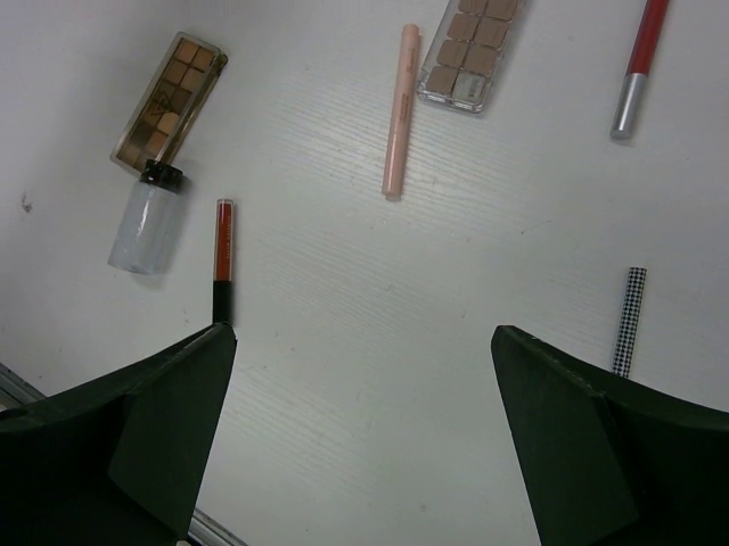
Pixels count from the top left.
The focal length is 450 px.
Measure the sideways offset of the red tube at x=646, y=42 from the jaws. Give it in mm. Right: 182 mm.
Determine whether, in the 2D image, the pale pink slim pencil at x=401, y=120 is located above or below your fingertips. Above.
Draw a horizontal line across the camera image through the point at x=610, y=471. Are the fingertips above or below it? Above.
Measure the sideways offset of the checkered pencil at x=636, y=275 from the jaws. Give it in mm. Right: 170 mm.
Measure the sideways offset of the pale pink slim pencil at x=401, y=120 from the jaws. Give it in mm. Right: 28 mm.
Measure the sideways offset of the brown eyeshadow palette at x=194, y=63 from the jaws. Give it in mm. Left: 146 mm.
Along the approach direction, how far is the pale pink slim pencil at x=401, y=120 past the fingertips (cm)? Around 21.4 cm.
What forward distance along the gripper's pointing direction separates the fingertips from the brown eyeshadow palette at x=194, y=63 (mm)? Around 305 mm.
